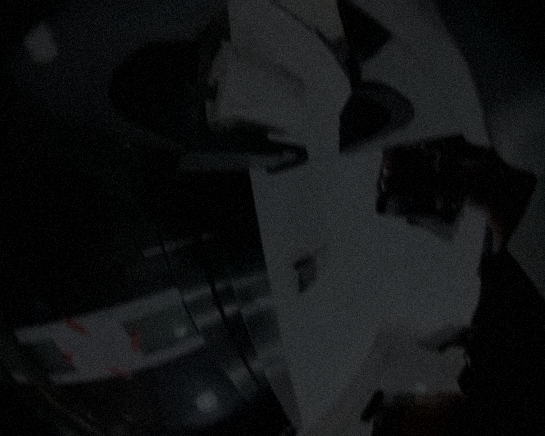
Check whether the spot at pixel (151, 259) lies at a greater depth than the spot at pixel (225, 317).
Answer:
no
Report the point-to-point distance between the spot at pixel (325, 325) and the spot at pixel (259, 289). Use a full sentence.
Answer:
The straight-line distance between the spot at pixel (325, 325) and the spot at pixel (259, 289) is 0.490 m.
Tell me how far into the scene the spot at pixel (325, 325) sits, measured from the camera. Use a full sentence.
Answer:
The z-distance from the camera to the spot at pixel (325, 325) is 0.517 m.
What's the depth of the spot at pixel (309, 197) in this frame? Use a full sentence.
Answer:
The distance between the camera and the spot at pixel (309, 197) comes out to 0.420 m.
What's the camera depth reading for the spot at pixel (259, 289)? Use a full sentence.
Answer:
In camera coordinates, the spot at pixel (259, 289) has a depth of 0.257 m.
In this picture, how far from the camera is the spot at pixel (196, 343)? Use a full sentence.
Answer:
The distance between the camera and the spot at pixel (196, 343) comes out to 0.358 m.
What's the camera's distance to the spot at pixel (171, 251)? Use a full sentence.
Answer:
The distance between the lens and the spot at pixel (171, 251) is 0.335 m.
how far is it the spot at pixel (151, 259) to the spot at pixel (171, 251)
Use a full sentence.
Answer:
The spot at pixel (151, 259) and the spot at pixel (171, 251) sit about 0.063 m from each other.
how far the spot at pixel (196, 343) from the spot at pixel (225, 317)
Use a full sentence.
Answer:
Taking depth into account, the spot at pixel (196, 343) and the spot at pixel (225, 317) are 0.142 m apart.
